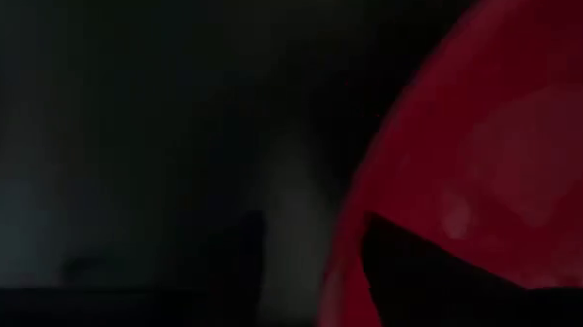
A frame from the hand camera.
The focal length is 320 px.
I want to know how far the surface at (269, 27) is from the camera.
The surface at (269, 27) sits about 16.6 cm away.
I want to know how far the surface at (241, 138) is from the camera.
The surface at (241, 138) sits about 18.4 cm away.
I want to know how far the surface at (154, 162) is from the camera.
The surface at (154, 162) sits about 19.0 cm away.
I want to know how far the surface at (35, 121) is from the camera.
The surface at (35, 121) sits about 18.5 cm away.
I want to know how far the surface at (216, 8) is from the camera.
The surface at (216, 8) sits about 16.4 cm away.
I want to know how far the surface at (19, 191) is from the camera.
The surface at (19, 191) sits about 19.9 cm away.
